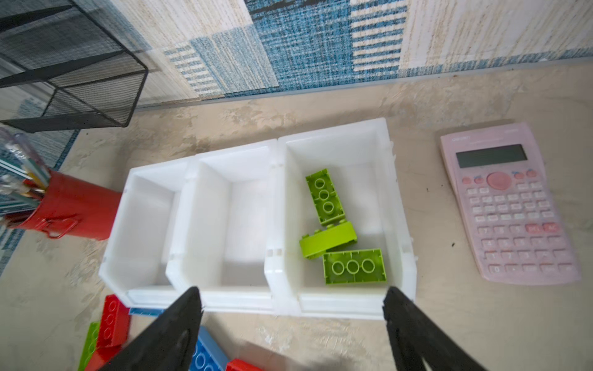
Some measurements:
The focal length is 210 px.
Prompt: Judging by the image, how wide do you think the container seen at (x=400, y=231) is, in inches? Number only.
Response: 4.8

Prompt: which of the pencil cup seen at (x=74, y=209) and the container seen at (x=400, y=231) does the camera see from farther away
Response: pencil cup

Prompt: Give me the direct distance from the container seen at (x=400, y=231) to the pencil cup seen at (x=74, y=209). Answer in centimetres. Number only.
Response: 46.9

